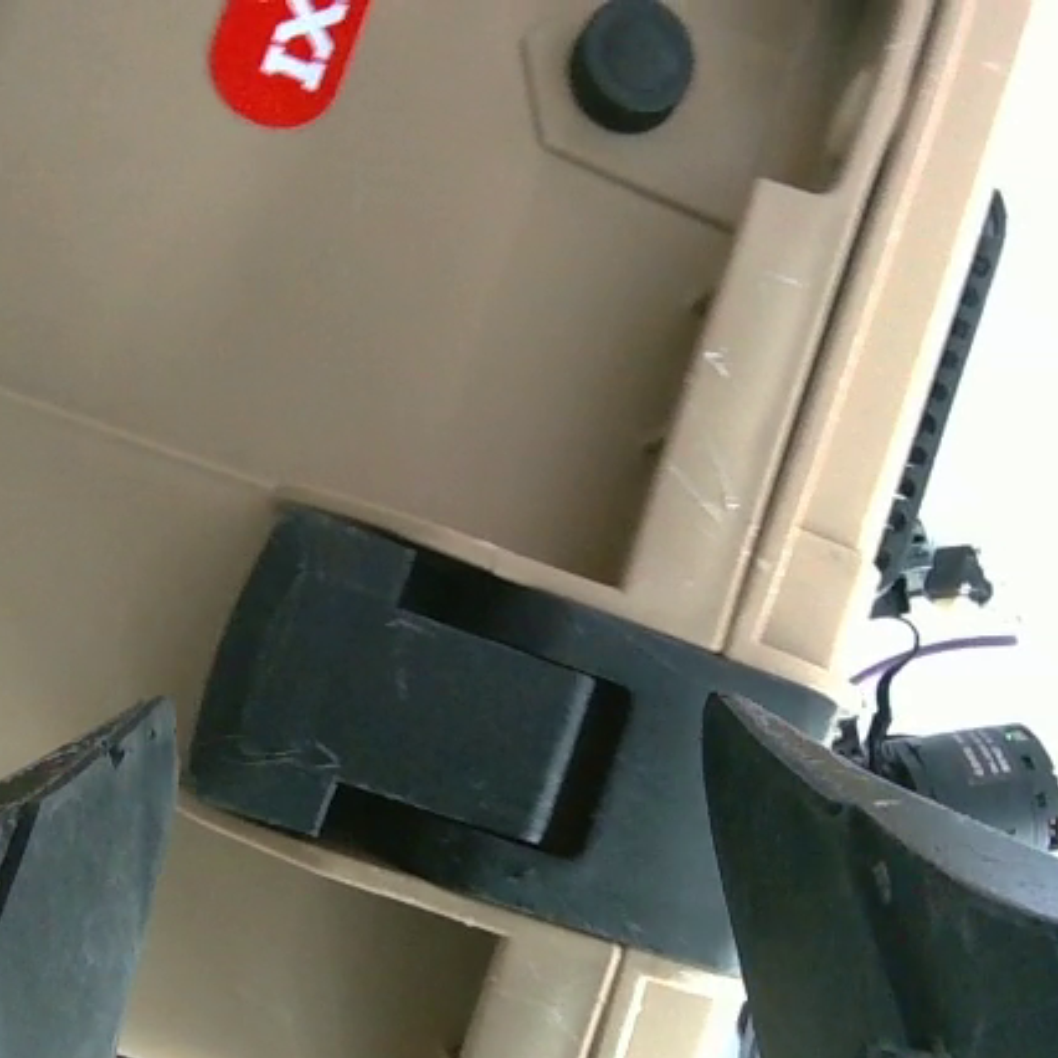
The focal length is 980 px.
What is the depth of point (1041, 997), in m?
0.065
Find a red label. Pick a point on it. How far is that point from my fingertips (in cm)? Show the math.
Where the fingertips would meet: at (436, 727), depth ≈ 14.9 cm
Red label: at (281, 50), depth ≈ 18.4 cm
Forward = object depth - fingertip depth = 18.4 - 14.9 = 3.5 cm
Right of the fingertips ≈ -3.0 cm
Down from the fingertips ≈ -12.4 cm
Total distance = √(forward² + right² + down²) = √(3.5² + (-3.0)² + (-12.4)²) = 13.2 cm
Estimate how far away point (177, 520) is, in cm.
17.8
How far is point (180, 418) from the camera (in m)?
0.179
